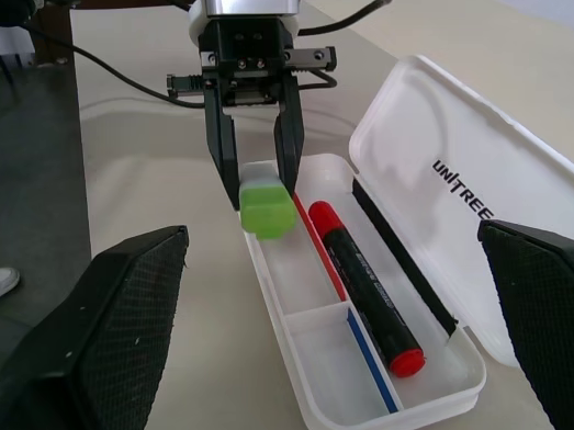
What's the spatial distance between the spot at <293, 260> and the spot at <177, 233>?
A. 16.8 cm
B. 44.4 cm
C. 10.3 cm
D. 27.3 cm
A
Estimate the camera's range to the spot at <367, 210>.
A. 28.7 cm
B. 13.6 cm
A
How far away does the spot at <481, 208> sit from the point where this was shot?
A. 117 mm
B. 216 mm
B
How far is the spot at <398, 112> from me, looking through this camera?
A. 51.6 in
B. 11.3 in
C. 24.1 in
B
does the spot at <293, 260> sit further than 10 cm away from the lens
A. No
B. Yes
B
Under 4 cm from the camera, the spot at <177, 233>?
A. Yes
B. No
B
